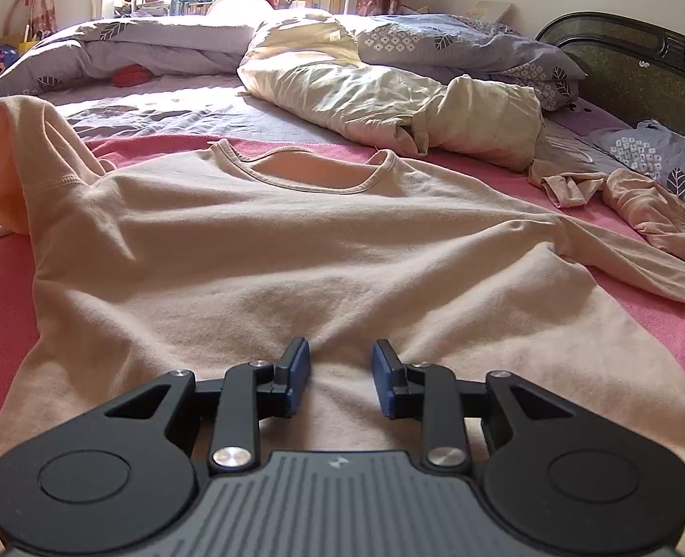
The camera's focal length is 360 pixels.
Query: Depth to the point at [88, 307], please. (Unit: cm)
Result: 12.7 cm
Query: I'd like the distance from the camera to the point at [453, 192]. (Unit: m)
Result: 0.294 m
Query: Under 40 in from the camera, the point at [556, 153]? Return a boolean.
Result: true
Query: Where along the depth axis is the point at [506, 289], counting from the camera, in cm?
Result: 18.8 cm
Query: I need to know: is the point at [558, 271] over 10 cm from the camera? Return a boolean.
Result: true
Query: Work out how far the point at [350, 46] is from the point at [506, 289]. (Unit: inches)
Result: 32.1 in
